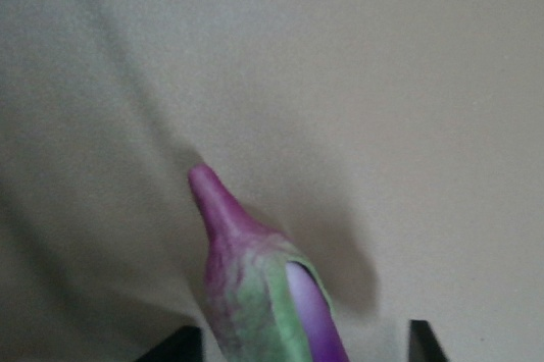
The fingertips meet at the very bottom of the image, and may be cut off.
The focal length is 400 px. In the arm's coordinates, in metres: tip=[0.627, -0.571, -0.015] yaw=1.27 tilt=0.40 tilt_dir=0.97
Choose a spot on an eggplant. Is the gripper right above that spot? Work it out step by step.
Eggplant: at (306, 359)
Going straight down, the gripper lands at: (304, 349)
Gap right in the picture ≈ -0.013 m
Gap up in the picture ≈ 0.024 m, after correcting for the viewing angle (in raw pixels, the point is below the landing spot)
Picture right, in the arm's axes = (cos(yaw), sin(yaw)) = (cos(1.27), sin(1.27)) = (0.296, 0.955)
Picture up, in the arm's axes = (-sin(yaw), cos(yaw)) = (-0.955, 0.296)
Move = gap right × picture right + gap up × picture up = -0.013 × (0.296, 0.955) + 0.024 × (-0.955, 0.296) = (-0.027, -0.005) m
Goal = tip + move = (0.627, -0.571) + (-0.027, -0.005) = (0.600, -0.576) m
Length of the move = √((-0.027)² + (-0.005)²) = 0.027 m
Lined up (within 0.02 m)? 0.027 ≥ 0.02, so no
